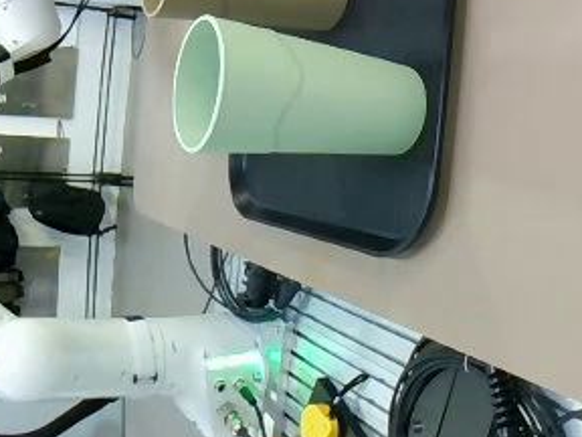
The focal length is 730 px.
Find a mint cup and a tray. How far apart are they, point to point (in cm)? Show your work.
Mint cup: at (259, 92), depth ≈ 42.4 cm
Tray: at (366, 203), depth ≈ 56.5 cm
Difference in the image plane ≈ 9.2 cm
Depth difference = 56.5 − 42.4 = 14.1 cm
Total distance = √(difference in the image plane² + depth difference²) = √(9.2² + 14.1²) = 16.8 cm
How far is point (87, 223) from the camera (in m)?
4.016
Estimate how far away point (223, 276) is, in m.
1.069
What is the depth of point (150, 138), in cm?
106.2
